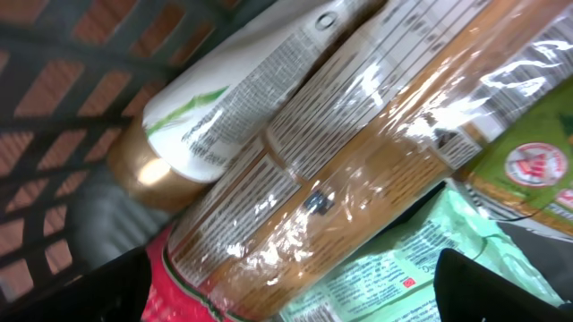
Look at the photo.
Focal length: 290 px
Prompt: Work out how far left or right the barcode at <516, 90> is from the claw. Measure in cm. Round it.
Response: I'd say 7 cm right.

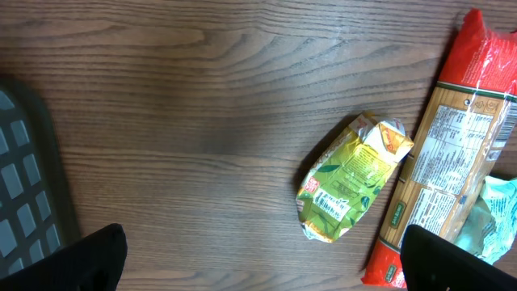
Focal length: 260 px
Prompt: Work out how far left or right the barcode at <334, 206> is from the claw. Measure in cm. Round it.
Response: I'd say 8 cm right.

